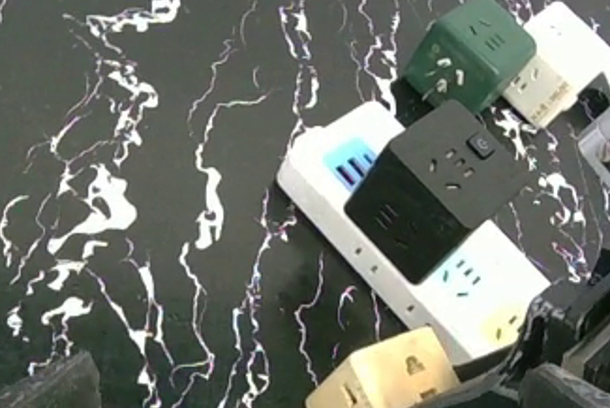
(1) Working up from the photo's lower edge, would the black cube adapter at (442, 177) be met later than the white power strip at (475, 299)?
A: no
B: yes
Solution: B: yes
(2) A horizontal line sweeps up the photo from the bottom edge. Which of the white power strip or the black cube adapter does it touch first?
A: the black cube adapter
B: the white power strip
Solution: B: the white power strip
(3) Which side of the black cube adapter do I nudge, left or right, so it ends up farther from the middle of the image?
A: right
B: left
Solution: B: left
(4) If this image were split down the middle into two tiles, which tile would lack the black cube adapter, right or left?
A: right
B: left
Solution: B: left
